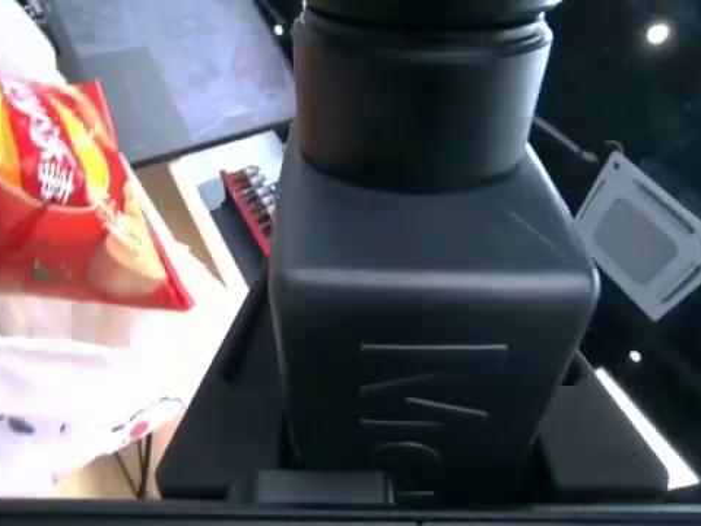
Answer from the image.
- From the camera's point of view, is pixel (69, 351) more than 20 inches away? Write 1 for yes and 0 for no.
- 0
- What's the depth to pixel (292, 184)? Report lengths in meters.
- 0.066 meters.
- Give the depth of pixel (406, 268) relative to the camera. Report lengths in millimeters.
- Pixel (406, 268) sits about 54 millimeters away.
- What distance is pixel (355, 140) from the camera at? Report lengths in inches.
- Roughly 2.4 inches from the viewpoint.
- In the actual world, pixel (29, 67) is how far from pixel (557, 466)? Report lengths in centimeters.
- Estimated: 34.4 centimeters.
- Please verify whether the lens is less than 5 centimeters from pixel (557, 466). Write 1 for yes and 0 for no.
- 0
